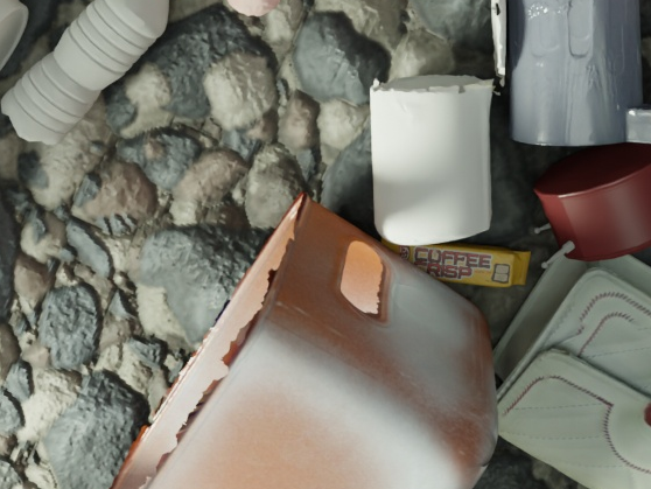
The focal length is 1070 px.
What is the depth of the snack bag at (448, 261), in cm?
70.7
